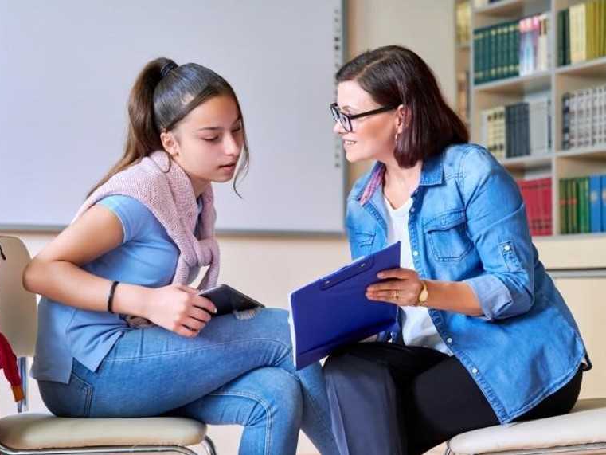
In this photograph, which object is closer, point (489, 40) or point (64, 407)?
point (64, 407)

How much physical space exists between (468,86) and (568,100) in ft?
2.13

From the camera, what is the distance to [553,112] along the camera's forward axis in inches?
134

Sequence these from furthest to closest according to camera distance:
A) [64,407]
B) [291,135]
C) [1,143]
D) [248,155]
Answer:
[291,135], [1,143], [248,155], [64,407]

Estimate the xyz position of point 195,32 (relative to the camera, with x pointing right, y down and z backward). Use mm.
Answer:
(-356, -646, -3062)

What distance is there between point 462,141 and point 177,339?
668 mm

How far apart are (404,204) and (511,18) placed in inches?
88.6

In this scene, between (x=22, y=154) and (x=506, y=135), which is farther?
(x=506, y=135)

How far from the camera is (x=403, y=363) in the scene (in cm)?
163

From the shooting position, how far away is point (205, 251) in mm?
1770

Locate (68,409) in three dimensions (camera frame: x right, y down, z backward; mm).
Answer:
(-419, 326, -1652)

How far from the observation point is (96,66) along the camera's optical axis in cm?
288

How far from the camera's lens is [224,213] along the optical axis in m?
3.10

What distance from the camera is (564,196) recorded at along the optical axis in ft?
11.2

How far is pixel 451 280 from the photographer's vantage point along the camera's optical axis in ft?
5.60

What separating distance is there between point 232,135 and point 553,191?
1931 millimetres

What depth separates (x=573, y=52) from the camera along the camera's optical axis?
11.0 feet

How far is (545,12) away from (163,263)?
2437 mm

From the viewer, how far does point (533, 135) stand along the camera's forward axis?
3.54 metres

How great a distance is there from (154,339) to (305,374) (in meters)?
0.28

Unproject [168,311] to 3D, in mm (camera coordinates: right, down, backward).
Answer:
(-226, 142, -1550)

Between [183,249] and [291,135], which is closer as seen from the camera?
[183,249]

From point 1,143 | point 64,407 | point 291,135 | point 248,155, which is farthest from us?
point 291,135
